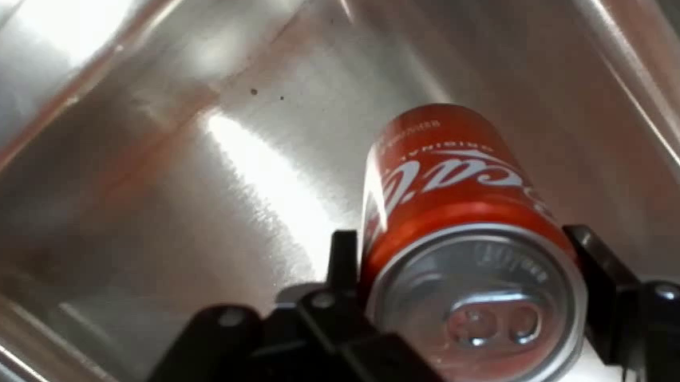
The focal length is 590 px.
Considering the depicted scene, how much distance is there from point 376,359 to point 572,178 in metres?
0.210

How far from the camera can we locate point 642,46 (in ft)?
0.765

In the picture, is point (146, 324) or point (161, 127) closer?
point (161, 127)

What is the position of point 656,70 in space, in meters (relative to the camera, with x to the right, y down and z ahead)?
(0.129, -0.049, 0.237)

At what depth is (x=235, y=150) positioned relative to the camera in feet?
0.951

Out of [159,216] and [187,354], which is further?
[159,216]

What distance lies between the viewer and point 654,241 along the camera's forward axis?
282 mm

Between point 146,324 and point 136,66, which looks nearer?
point 136,66

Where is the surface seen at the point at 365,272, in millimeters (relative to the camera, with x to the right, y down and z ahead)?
(6, 20, 146)

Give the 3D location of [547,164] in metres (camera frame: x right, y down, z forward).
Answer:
(0.098, -0.012, 0.275)

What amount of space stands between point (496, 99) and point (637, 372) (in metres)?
0.173

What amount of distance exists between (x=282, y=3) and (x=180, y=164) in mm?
96

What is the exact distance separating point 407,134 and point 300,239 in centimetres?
13.6

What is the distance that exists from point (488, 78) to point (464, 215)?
0.142m

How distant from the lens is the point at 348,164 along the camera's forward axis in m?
0.290

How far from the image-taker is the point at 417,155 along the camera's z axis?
17.2cm

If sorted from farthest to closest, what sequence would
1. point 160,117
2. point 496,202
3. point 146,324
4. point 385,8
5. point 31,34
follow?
point 146,324 > point 160,117 > point 385,8 > point 31,34 > point 496,202

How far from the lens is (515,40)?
0.816 ft

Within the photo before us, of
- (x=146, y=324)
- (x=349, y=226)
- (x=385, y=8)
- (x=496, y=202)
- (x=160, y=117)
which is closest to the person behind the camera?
(x=496, y=202)

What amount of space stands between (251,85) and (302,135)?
0.110ft

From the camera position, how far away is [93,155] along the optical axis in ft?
0.966

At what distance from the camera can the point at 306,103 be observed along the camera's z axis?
0.905 feet

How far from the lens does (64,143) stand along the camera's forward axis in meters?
0.291
